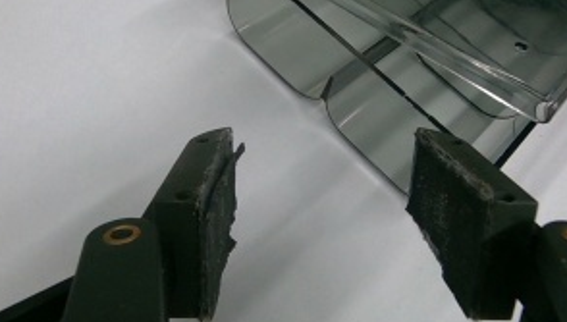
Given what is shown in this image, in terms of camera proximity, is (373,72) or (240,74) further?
(240,74)

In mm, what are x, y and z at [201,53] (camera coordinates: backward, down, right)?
(-180, -47, -36)

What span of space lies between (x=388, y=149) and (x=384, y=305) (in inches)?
2.16

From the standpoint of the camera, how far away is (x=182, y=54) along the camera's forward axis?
0.585 feet

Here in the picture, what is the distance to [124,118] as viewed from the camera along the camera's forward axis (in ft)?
0.53

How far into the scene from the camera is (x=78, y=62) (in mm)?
169

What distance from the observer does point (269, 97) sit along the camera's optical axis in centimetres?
17.6

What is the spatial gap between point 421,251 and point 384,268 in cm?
1.6

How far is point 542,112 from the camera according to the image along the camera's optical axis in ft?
0.47

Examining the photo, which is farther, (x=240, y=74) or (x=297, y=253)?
(x=240, y=74)

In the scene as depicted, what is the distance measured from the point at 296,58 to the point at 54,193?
100mm

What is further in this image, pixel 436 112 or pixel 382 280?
pixel 436 112

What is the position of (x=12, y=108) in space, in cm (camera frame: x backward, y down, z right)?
(-15.7, -2.0, -10.2)

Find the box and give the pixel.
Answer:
(380, 68)

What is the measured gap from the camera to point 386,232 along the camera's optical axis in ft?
0.52

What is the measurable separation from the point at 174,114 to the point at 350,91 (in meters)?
0.07

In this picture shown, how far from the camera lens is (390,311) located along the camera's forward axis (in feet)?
0.48

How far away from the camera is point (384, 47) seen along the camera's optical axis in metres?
0.19
